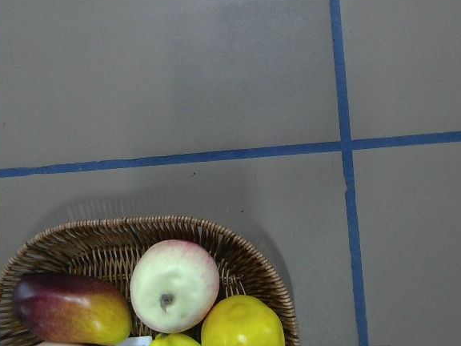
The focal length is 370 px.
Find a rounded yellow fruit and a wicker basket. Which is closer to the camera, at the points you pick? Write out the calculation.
Rounded yellow fruit: pixel (239, 322), depth ≈ 31.1 cm
Wicker basket: pixel (104, 250), depth ≈ 39.5 cm
Comparison: 31.1 < 39.5
Closer: rounded yellow fruit
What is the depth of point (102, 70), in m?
0.416
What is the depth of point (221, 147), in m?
0.392
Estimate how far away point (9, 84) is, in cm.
43.3
